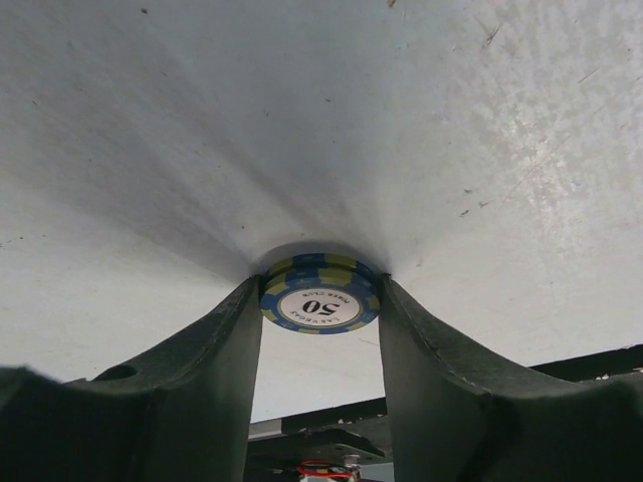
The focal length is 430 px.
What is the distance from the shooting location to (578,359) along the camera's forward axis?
0.661 ft

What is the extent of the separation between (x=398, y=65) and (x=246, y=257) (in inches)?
3.03

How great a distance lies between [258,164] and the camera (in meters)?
0.106

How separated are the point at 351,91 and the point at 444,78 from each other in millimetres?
19

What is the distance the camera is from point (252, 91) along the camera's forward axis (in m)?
0.090

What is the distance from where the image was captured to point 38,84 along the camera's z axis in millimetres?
89

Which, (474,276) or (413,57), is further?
(474,276)

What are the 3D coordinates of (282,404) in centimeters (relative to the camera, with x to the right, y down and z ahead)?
(-2.3, 9.9, 26.1)

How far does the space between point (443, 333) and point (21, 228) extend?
4.85 inches

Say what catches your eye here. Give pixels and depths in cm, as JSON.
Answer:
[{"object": "small round poker chip", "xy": [318, 297], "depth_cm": 14.0}, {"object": "table", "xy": [518, 121], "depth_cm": 9.4}]

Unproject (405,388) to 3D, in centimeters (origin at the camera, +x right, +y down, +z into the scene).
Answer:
(2.0, 3.5, 10.4)

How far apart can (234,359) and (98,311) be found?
97 millimetres

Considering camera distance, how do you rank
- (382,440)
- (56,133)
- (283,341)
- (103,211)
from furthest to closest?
(382,440) > (283,341) > (103,211) > (56,133)

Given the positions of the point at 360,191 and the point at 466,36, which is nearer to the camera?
the point at 466,36

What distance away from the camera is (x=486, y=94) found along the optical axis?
0.089 meters

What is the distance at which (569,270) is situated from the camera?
14.0 centimetres

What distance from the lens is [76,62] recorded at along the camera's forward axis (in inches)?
3.36

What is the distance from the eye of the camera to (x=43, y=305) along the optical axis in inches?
6.60
